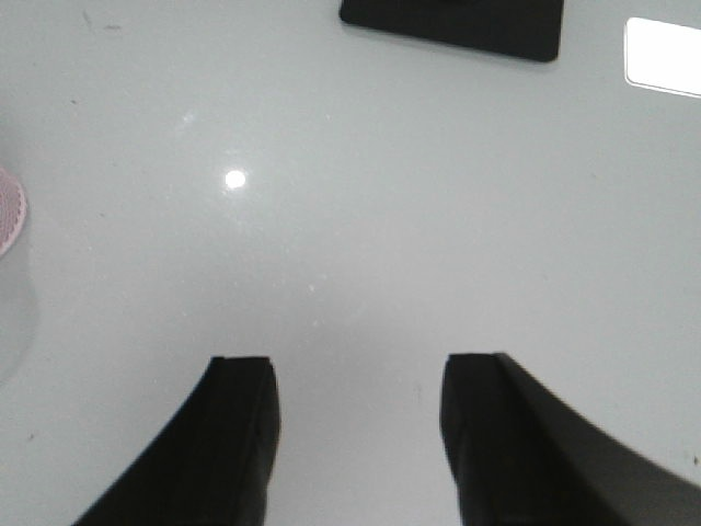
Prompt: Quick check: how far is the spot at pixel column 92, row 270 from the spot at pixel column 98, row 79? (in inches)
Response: ~5.5 in

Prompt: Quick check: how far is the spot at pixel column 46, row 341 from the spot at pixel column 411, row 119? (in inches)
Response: ~10.3 in

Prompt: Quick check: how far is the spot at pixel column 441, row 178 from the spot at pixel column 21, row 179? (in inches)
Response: ~10.4 in

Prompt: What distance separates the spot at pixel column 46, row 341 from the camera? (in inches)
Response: ~11.8 in

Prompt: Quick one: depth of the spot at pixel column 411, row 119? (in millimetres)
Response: ~372 mm

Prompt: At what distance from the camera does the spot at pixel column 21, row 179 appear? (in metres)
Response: ~0.338 m

